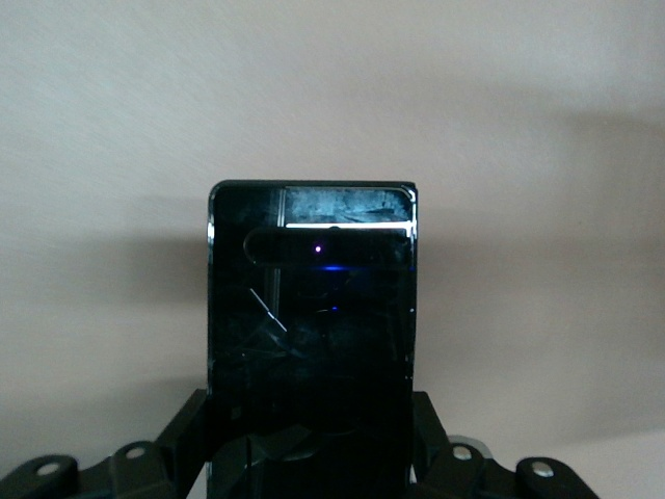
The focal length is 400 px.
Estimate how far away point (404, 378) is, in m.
0.133
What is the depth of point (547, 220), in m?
0.227
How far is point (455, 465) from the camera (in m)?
0.104
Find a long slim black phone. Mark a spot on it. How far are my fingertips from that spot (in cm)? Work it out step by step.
Where the fingertips would meet: pixel (310, 406), depth ≈ 16.4 cm
Long slim black phone: pixel (313, 262), depth ≈ 12.9 cm
Ahead = object depth - fingertip depth = 12.9 - 16.4 = -3.5 cm
Right of the fingertips ≈ 0.3 cm
Down from the fingertips ≈ -6.0 cm
Distance = √(ahead² + right² + down²) = √((-3.5)² + 0.3² + (-6.0)²) = 7.0 cm
